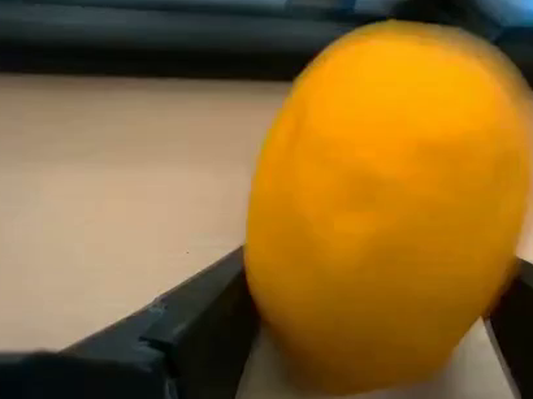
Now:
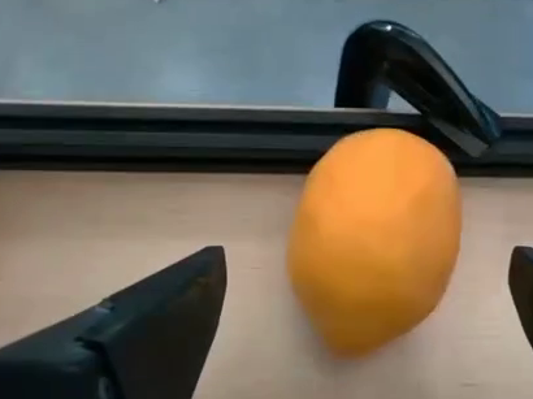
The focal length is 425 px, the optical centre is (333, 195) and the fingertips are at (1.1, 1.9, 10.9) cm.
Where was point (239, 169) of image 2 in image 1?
[170, 73]
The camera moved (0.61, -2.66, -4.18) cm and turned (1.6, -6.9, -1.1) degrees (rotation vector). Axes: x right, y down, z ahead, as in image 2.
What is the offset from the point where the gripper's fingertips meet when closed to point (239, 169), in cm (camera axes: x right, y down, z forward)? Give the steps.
In image 1: (170, 73)
Lens distortion: small
Corrected for the turn = (170, 73) rotated by (-1.6, 6.9, 1.1) degrees = (229, 88)
Disparity in y = 88 - 169 = -81 px
Pixels from centre = 88 - 195 = -107 px
Depth = (focal length * move down - pixels from centre * move ahead) / disparity = (425 * (-2.66) - (-107) * (-4.18)) / (-81) = (-1130.5 - 447.26) / (-81) = -1577.76 / (-81) = 19.5 cm
Right of the camera = (x - centre x) * depth / focal length = (239 - 333) * 19.5 / 425 = -4.3 cm
Down from the camera = (y - centre y) * depth / focal length = (169 - 195) * 19.5 / 425 = -1.2 cm
Offset = (right, down, depth) - fingertips = (-4.3, -1.2, 19.5) - (1.1, 1.9, 10.9) = (-5.4, -3.1, 8.6) cm
Between the fingers? no
